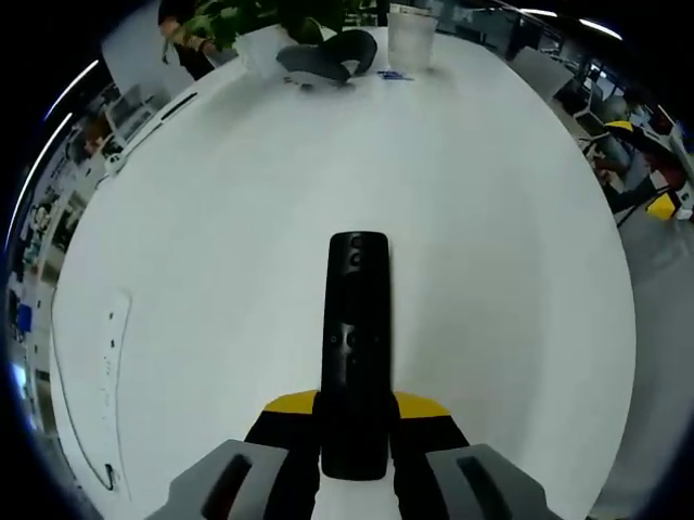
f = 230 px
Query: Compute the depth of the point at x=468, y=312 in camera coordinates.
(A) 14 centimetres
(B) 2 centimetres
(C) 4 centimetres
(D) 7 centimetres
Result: (A) 14 centimetres
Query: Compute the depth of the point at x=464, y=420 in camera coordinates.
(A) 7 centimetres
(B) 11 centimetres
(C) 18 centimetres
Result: (B) 11 centimetres
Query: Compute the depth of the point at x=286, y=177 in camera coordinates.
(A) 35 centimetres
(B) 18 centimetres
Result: (B) 18 centimetres
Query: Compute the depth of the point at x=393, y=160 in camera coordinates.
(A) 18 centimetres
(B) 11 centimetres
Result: (A) 18 centimetres
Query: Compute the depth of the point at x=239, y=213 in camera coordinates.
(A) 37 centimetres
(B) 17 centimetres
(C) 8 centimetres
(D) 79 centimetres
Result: (B) 17 centimetres
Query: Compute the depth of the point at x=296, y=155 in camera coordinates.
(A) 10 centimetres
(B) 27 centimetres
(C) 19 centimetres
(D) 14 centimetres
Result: (C) 19 centimetres
